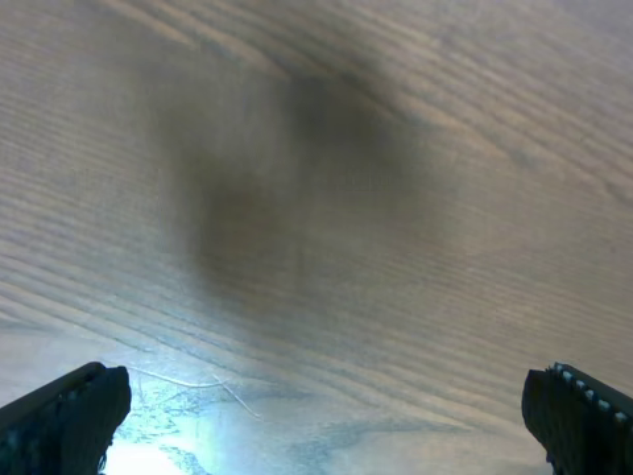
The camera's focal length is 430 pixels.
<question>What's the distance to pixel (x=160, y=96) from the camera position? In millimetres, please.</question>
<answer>about 257 mm</answer>
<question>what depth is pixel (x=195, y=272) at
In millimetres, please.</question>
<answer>about 247 mm</answer>
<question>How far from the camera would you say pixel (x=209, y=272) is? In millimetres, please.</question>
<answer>about 249 mm</answer>
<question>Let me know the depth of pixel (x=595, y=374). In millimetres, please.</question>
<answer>about 287 mm</answer>
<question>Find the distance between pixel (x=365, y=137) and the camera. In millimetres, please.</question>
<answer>about 278 mm</answer>
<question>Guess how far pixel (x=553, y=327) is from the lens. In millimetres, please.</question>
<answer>about 285 mm</answer>
